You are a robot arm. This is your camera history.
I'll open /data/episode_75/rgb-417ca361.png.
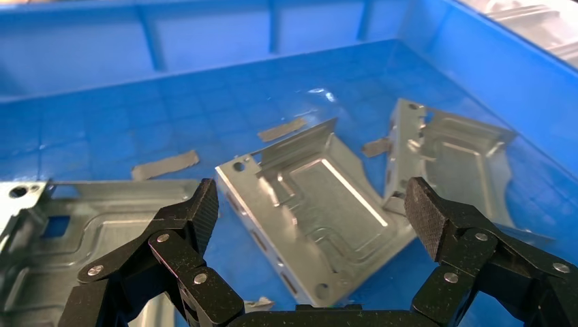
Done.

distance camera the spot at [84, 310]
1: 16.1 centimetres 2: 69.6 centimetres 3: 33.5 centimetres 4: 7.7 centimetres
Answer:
4
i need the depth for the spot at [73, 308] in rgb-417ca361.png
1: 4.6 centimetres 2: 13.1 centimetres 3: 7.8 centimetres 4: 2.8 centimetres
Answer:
3
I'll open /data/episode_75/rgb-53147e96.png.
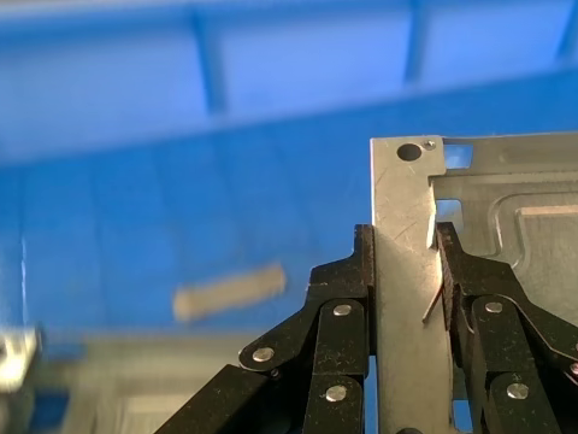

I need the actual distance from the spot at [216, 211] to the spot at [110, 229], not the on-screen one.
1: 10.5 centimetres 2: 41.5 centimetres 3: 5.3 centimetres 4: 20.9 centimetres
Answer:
3
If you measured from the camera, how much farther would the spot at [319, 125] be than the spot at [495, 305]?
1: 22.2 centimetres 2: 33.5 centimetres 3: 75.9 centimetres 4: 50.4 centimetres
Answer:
1
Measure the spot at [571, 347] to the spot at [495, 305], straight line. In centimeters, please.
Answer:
1.9 centimetres
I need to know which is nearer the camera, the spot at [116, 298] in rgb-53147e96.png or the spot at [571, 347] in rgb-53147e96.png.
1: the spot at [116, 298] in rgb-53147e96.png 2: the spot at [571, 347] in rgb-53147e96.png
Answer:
2
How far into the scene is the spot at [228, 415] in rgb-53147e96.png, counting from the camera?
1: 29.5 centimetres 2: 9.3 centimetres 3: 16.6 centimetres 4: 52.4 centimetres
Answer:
2
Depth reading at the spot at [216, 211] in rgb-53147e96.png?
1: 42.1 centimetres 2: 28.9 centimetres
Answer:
2
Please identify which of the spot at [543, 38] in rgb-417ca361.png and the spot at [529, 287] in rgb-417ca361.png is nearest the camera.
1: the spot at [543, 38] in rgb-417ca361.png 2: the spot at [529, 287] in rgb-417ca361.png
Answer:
2
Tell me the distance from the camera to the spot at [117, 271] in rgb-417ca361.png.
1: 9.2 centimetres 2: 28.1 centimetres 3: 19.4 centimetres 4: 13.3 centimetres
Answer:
1
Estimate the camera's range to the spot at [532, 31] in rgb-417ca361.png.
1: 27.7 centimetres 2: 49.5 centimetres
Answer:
2
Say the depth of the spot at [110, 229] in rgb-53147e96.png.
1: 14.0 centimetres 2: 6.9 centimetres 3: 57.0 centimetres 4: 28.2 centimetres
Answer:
4
